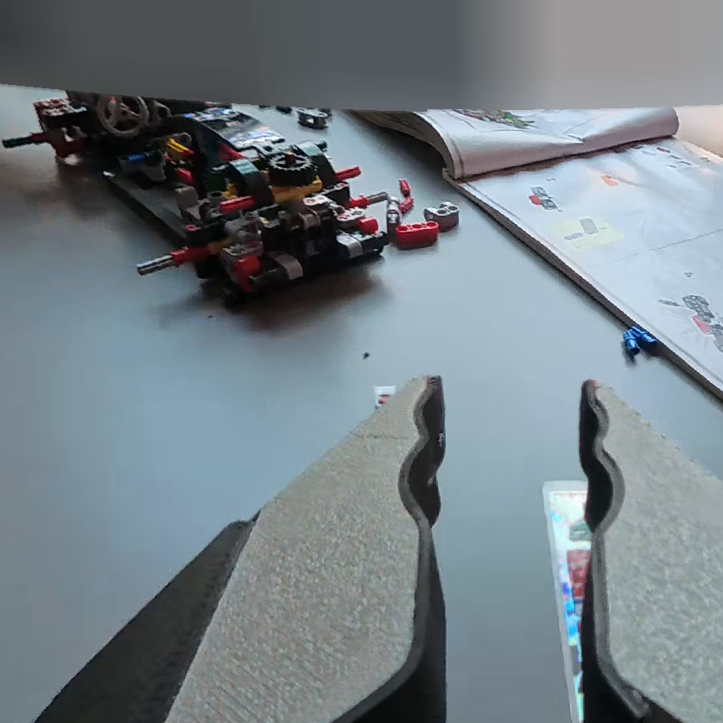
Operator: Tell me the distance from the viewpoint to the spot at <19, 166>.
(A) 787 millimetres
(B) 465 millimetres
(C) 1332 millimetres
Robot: B
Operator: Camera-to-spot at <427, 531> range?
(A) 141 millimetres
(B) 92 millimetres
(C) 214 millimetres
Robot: B
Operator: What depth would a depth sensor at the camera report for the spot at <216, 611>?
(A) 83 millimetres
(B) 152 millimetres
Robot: A
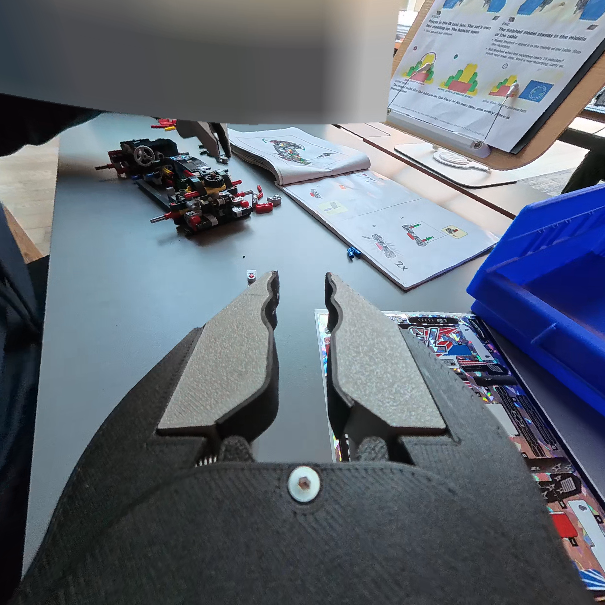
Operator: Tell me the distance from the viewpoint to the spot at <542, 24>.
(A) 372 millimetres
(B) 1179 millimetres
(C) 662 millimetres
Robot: A
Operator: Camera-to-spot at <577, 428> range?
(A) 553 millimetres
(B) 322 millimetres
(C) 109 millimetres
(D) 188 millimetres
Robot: D
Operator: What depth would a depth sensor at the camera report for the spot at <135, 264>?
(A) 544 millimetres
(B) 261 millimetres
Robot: B
